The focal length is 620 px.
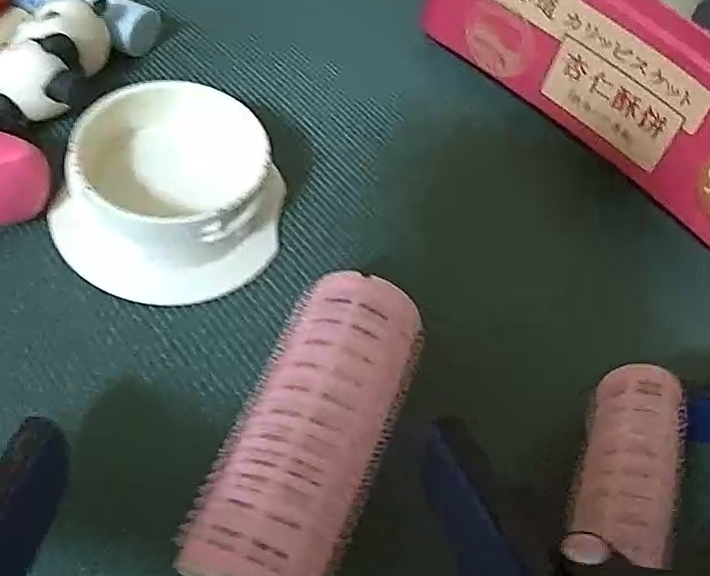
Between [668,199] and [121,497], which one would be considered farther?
[668,199]

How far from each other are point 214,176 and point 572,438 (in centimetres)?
12.0

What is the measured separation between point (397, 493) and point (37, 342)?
97mm

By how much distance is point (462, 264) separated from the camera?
187mm

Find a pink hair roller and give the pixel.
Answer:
(304, 441)

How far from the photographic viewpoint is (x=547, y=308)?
7.24 inches

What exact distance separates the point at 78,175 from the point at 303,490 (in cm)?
9.5

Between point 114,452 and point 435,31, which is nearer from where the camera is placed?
point 114,452

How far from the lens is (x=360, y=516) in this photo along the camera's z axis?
0.458 feet

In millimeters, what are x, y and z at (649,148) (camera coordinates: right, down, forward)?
(104, -46, 197)

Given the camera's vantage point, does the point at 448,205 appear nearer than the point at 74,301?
No

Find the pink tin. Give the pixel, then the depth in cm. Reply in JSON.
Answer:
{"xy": [663, 100], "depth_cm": 18.3}

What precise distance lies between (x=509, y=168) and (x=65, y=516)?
0.176m

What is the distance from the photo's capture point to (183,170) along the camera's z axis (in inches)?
6.27

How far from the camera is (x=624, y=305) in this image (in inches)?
7.55

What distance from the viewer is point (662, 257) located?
0.685 feet

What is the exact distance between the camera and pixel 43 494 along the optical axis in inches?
3.63

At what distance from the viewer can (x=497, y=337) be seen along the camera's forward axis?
17.5 centimetres

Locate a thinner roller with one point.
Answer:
(633, 461)

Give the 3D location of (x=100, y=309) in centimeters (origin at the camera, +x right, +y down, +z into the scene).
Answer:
(-6.5, 0.6, 15.2)
